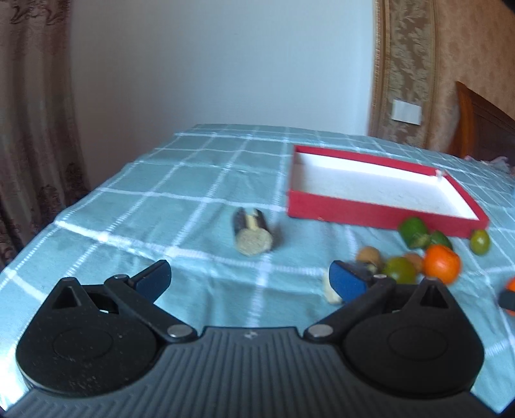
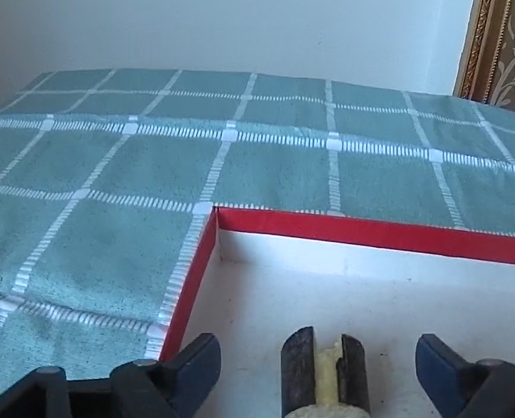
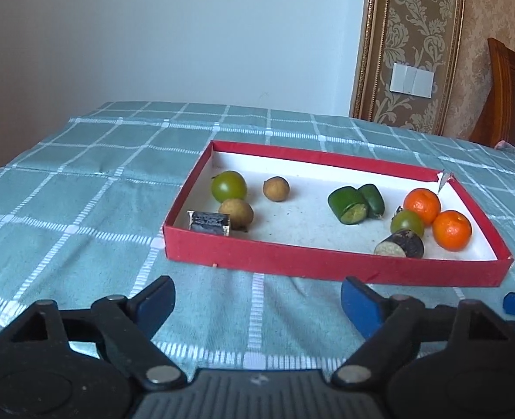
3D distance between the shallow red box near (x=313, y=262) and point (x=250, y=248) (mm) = 47
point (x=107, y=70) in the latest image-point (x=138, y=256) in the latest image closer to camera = point (x=138, y=256) in the latest image
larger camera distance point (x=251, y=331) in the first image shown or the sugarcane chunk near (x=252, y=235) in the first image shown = sugarcane chunk near (x=252, y=235) in the first image shown
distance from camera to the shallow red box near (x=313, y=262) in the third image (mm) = 239
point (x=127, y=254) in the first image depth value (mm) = 214
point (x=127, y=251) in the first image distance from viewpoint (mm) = 217
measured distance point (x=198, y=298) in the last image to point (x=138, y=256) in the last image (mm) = 71
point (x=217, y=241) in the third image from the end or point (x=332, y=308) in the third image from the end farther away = point (x=217, y=241) in the third image from the end
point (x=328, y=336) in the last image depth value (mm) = 206
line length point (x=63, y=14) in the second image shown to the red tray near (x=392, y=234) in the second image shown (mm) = 649
